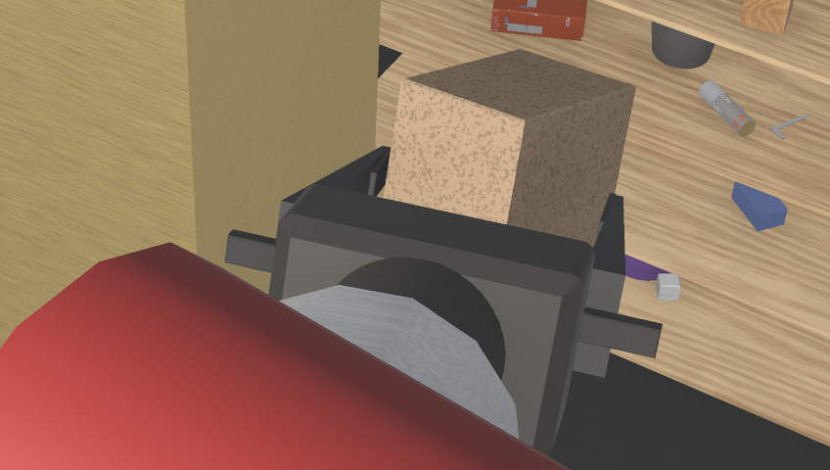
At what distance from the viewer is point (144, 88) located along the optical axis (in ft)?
4.746

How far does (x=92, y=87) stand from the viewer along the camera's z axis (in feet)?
4.844

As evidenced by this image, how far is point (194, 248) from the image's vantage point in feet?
5.038

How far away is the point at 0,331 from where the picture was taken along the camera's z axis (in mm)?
1757

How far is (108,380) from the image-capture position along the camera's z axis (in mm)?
352

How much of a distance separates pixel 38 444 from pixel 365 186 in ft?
0.875

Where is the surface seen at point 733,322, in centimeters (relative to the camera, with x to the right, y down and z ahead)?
(32.8, 9.0, 194.5)

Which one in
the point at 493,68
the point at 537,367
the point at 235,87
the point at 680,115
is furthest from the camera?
the point at 680,115

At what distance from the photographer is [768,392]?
6.156 ft

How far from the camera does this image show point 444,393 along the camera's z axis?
0.401 metres

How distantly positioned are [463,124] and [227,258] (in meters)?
0.103

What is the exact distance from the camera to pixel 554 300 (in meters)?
0.488

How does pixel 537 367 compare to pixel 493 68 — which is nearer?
pixel 537 367

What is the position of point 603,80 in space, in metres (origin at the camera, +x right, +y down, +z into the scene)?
(0.065, -0.053, 0.651)

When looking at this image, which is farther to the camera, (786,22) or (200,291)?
(786,22)

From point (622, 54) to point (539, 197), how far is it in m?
1.220

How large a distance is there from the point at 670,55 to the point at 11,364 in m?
1.485

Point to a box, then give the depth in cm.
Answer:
[511,142], 59.8 cm
